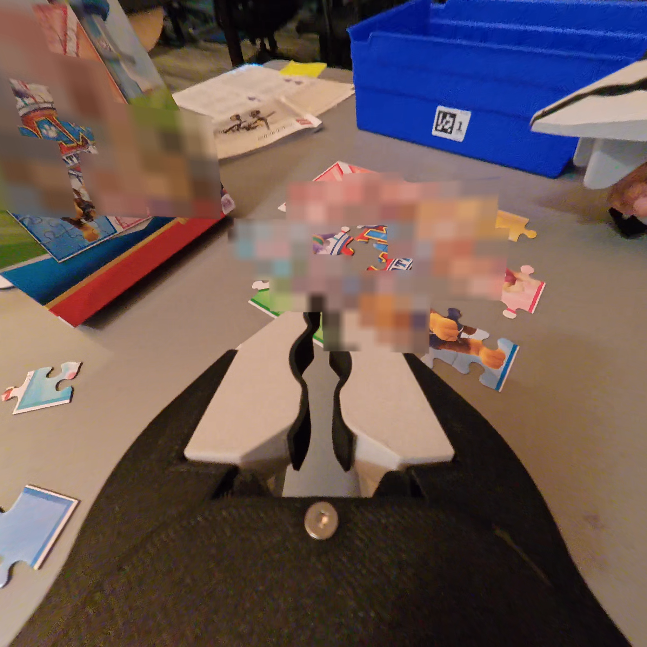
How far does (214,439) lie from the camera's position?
0.07 metres

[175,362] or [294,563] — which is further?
[175,362]

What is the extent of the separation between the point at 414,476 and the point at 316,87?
2.129ft

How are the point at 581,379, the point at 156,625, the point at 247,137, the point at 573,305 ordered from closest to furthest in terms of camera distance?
the point at 156,625
the point at 581,379
the point at 573,305
the point at 247,137

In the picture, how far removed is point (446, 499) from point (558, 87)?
377 mm

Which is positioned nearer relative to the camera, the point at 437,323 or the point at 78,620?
the point at 78,620

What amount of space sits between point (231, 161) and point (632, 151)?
398 millimetres

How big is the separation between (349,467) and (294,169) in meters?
0.35

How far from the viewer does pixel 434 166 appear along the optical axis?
34.7cm

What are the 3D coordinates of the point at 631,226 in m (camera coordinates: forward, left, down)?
(0.246, -0.270, -0.085)

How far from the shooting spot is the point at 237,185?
35.0cm

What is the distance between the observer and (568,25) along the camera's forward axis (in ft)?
1.17

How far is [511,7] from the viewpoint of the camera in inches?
14.80

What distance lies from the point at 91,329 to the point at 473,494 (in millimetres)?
288

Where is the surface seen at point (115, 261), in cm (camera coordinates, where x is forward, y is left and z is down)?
(23.0, 16.7, -5.0)

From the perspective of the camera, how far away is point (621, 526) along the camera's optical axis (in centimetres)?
14.1

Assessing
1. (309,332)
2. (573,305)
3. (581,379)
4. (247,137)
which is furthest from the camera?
(247,137)

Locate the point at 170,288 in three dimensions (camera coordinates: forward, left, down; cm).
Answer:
(25.8, 13.8, -3.1)

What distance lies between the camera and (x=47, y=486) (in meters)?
0.17

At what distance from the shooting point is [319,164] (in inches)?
14.48

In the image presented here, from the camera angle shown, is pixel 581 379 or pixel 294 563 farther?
pixel 581 379

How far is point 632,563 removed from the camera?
13.3 cm

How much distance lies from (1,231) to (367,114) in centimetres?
40.6
